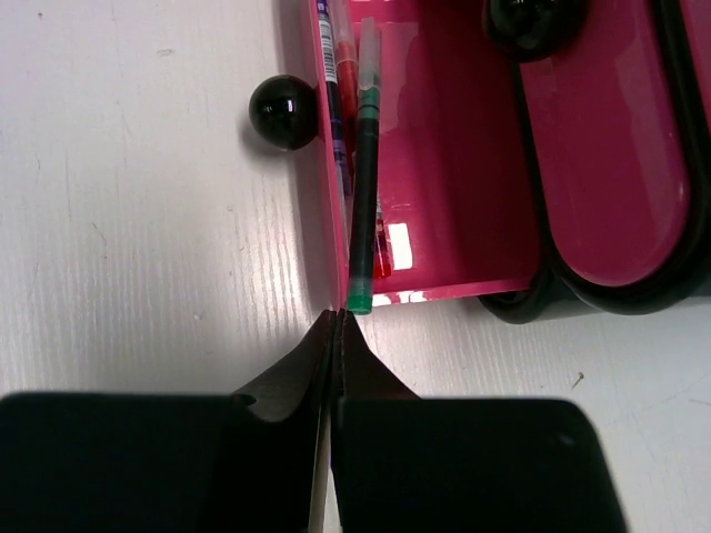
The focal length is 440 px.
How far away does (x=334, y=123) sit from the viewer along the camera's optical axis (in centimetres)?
17.4

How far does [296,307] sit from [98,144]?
0.362 ft

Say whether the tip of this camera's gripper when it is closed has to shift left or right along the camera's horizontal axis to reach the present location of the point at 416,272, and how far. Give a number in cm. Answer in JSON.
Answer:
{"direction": "right", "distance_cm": 3.4}

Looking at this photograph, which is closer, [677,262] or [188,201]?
[677,262]

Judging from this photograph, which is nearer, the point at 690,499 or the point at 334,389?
the point at 334,389

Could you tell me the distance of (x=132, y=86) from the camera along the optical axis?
0.194 metres

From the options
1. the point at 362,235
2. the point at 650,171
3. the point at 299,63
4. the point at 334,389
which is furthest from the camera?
the point at 299,63

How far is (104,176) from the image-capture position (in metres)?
0.184

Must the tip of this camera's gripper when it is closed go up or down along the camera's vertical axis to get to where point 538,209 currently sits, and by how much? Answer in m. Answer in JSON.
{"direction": "up", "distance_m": 0.040}

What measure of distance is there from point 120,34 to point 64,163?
0.066m

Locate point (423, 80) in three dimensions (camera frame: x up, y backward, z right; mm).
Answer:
(100, -224, 35)

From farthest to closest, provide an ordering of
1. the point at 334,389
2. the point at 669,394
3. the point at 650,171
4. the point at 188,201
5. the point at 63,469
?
the point at 669,394, the point at 188,201, the point at 650,171, the point at 334,389, the point at 63,469

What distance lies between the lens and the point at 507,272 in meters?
0.189

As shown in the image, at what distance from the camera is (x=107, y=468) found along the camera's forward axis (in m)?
0.030

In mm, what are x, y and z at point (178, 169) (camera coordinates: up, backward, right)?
(46, -193, -79)

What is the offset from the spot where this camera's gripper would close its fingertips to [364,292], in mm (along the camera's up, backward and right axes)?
(10, -7, 10)

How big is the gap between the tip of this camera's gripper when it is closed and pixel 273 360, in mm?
54

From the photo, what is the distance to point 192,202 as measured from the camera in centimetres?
19.2

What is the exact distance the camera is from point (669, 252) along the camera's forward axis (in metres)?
0.113

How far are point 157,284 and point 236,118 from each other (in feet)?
0.279

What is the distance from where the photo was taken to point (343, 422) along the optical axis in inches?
1.28

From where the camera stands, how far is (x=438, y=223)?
8.21 inches

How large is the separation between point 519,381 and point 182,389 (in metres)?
0.158

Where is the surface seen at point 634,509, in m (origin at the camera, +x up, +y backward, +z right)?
(-0.122, -0.222, 0.144)

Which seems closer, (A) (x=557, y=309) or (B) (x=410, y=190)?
(A) (x=557, y=309)

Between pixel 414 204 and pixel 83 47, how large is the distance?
165 mm

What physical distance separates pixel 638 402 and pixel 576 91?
0.601 feet
